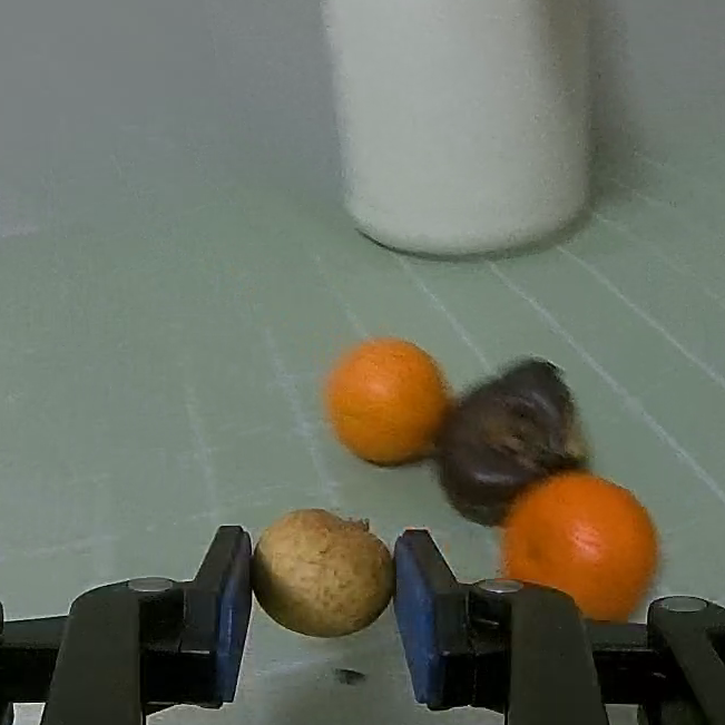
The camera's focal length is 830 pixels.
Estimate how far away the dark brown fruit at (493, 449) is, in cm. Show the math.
Actual size ~ 4.7 cm
Edge pixels: (440, 486), (573, 396)
Size in the image = sqrt((573 - 440)**2 + (486 - 396)**2) = 161 px
Depth = focal length * actual size / size in the image = 830 * 4.7 / 161 = 24.2 cm
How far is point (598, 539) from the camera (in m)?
0.180
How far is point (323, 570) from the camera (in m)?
0.132
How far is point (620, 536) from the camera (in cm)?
18.0
